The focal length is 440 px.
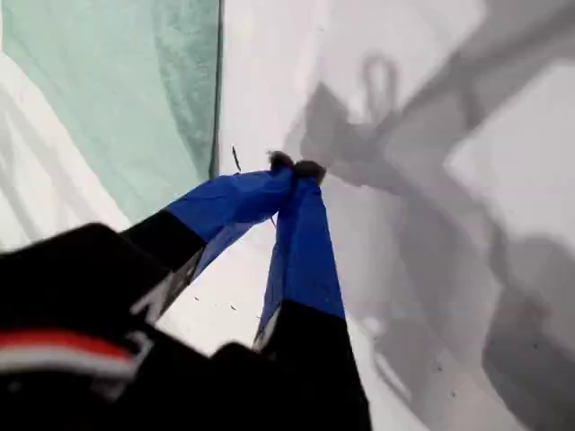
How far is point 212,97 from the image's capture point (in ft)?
0.65

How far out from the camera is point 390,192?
15.7cm

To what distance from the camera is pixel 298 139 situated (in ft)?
0.58
